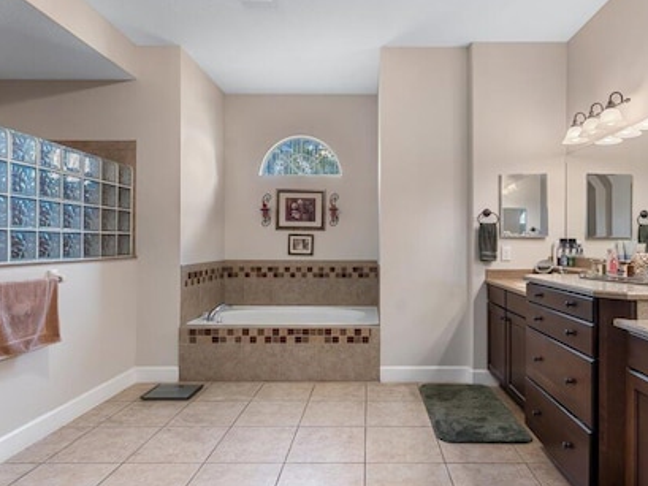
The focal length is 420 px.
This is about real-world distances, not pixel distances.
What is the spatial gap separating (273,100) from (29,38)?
2.11 m

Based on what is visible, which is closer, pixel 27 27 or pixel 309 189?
pixel 27 27

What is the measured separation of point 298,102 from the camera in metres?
4.58

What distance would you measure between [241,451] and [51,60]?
3.00 meters

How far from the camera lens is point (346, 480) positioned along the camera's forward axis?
202cm

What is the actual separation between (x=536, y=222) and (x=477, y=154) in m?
0.71

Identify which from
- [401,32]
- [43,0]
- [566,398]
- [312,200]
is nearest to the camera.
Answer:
[566,398]

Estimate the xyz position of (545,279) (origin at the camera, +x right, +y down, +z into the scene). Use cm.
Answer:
(116, 19, 208)

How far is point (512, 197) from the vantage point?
3.18 meters

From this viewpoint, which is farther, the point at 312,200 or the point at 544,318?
the point at 312,200

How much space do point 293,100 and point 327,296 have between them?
2113 mm

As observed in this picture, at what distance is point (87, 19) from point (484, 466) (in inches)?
143

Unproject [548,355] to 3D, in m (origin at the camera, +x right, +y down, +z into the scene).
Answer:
(1.13, 0.56, 1.99)

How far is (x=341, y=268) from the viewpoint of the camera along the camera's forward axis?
449cm

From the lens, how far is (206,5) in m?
2.91

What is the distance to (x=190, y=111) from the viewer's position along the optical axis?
3.75m

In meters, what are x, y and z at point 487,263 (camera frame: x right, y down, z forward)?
(1.30, 0.16, 3.22)

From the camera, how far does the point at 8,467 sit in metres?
2.36

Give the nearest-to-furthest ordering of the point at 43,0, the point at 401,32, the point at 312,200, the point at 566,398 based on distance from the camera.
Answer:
the point at 566,398 → the point at 43,0 → the point at 401,32 → the point at 312,200

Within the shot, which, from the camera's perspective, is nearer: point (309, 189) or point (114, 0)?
point (114, 0)

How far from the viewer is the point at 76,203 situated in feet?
9.99

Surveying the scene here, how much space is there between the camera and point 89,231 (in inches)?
125

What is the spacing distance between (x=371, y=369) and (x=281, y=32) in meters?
2.68
